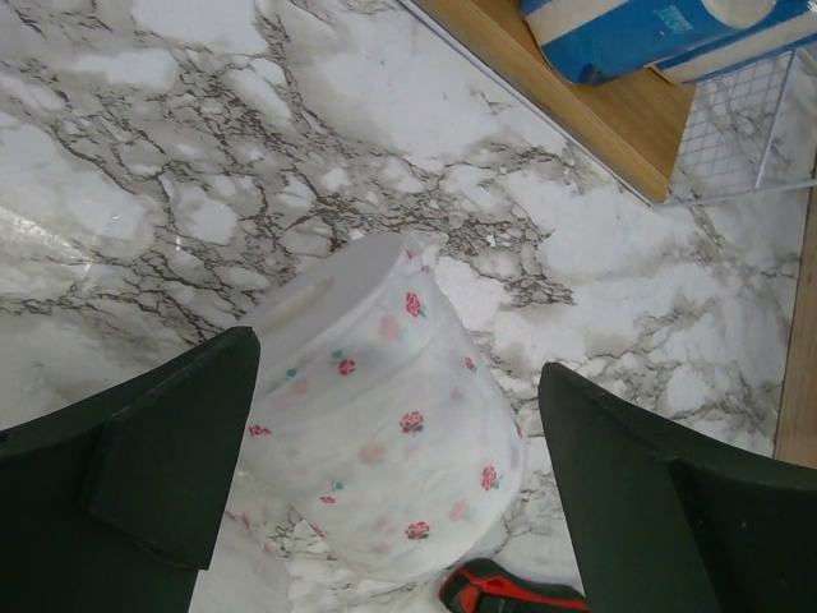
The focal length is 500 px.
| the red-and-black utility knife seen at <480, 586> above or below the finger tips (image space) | Below. |
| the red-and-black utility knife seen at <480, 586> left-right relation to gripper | Right. |
